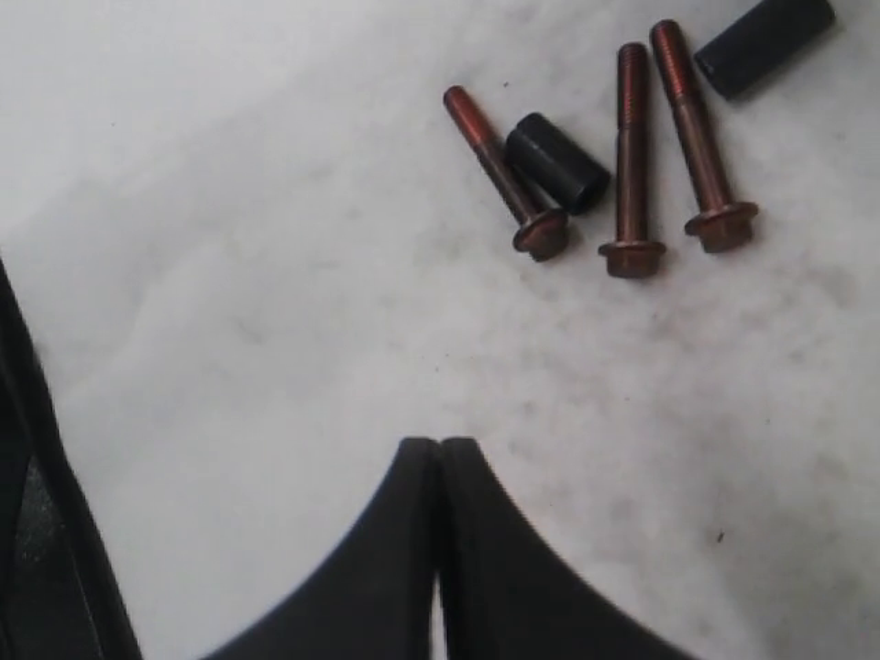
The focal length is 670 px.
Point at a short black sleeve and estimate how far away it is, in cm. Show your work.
Pixel: (558, 164)
Edges: (515, 128), (597, 200)
Size in pixels = sqrt((597 - 515)^2 + (200 - 128)^2) = 109 px
True size ≈ 3.6 cm
Distance = focal length * true size / size in pixels = 670 * 3.6 / 109 = 22.1 cm
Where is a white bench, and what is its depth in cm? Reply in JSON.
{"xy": [208, 205], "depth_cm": 30.5}
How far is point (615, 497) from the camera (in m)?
0.214
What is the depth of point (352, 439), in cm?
26.3
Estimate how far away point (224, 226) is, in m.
0.299
